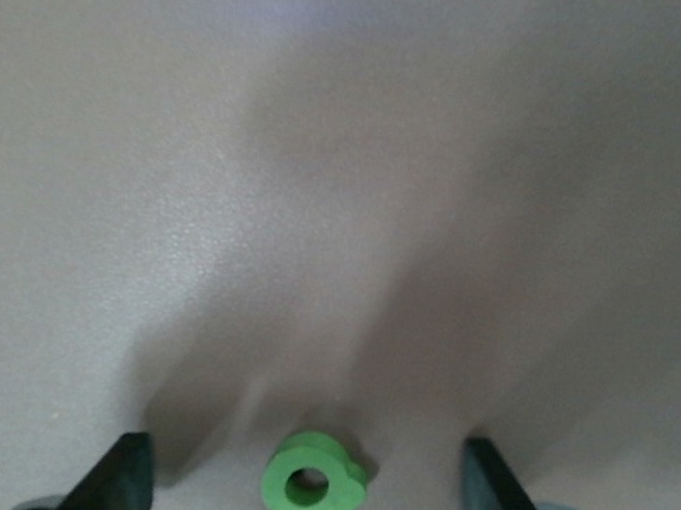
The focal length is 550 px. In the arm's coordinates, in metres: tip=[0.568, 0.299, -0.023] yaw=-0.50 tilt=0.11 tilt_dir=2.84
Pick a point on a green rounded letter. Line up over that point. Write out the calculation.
Green rounded letter: pixel (309, 492)
Going straight down, the gripper lands at: (311, 450)
Offset right in the picture ≈ 0.002 m
Offset up in the picture ≈ -0.002 m
Picture right, in the arm's axes = (cos(yaw), sin(yaw)) = (cos(-0.50), sin(-0.50)) = (0.878, -0.479)
Picture up, in the arm's axes = (-sin(yaw), cos(yaw)) = (0.479, 0.878)
Move = offset right * picture right + offset up * picture up = 0.002 * (0.878, -0.479) + (-0.002) * (0.479, 0.878) = (0.001, -0.003) m
Goal = tip + move = (0.568, 0.299) + (0.001, -0.003) = (0.569, 0.296) m
Distance to move = sqrt(0.001^2 + (-0.003)^2) = 0.003 m
Lined up before the move (within 0.02 m)? 0.003 < 0.02, so yes
